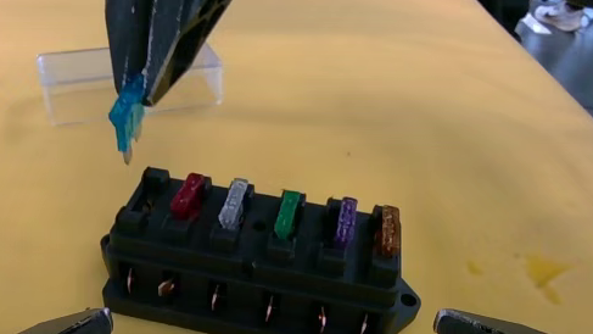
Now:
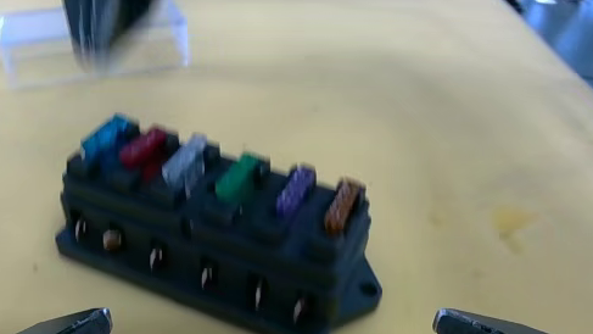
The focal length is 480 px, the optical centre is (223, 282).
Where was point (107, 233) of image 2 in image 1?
[162, 281]
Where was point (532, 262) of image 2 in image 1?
[569, 312]
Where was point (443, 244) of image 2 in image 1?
[481, 292]
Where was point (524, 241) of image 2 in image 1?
[559, 291]
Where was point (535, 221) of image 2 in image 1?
[568, 270]
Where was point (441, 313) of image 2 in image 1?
on the gripper
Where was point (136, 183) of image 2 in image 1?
[192, 231]
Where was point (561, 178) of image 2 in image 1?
[591, 227]
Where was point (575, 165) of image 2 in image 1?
out of view
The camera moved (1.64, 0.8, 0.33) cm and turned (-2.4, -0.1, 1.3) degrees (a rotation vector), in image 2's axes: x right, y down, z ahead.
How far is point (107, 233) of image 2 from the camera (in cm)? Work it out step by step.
In image 1: (162, 281)
Lens distortion: small
Corrected for the turn = (162, 281) rotated by (2.4, 0.1, -1.3) degrees = (163, 262)
Disparity in x = 163 - 107 = 56 px
Pixels from centre = 163 - 223 = -60 px
Depth = (focal length · move right - pixels from centre · move ahead) / disparity = (480 · 1.64 - (-60) · 0.33) / 56 = (787.2 - (-19.8)) / 56 = 807 / 56 = 14.4 cm
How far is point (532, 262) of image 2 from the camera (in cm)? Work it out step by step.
In image 1: (569, 312)
Lens distortion: too large to triangulate
Depth ≈ 16.7 cm
